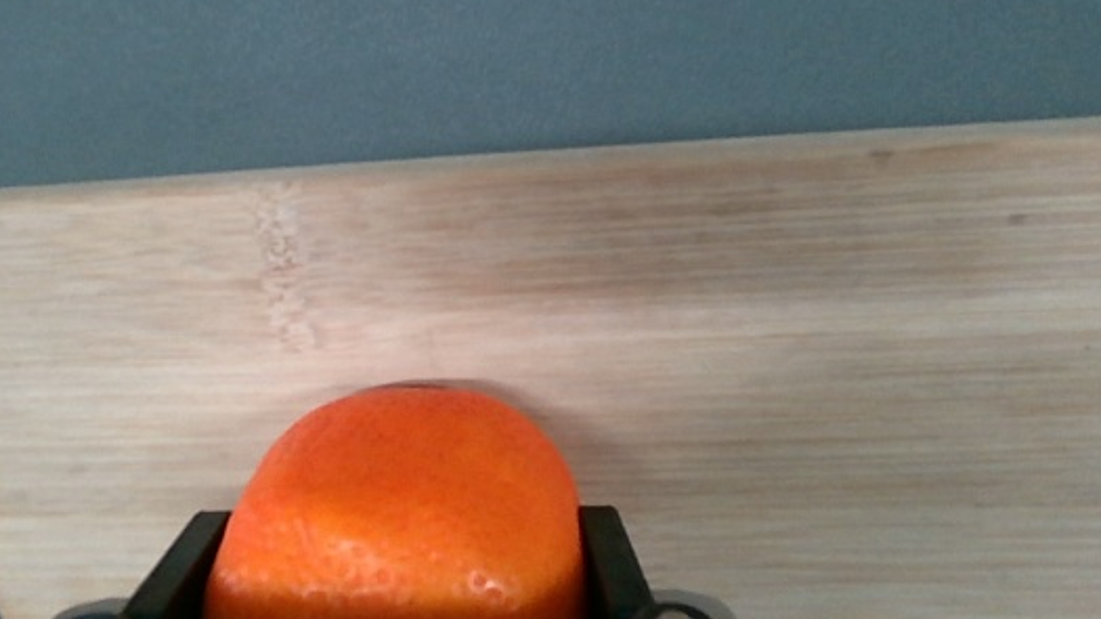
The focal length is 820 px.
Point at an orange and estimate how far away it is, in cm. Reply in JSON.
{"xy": [393, 578], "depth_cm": 12.1}
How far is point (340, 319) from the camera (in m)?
0.164
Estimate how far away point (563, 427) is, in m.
0.165
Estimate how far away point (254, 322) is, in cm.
16.6
